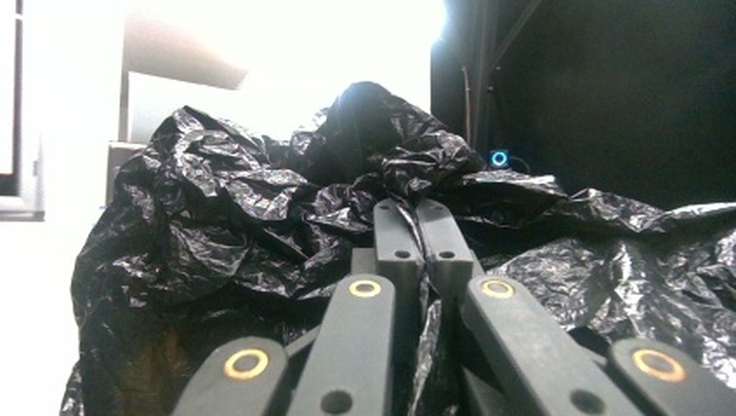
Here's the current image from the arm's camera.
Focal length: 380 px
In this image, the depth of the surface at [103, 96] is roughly 152cm.
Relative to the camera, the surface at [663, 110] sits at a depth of 103cm.
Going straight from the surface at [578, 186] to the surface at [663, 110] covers 33cm.
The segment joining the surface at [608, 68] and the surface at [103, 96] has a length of 186cm.
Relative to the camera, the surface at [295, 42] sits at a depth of 201cm.
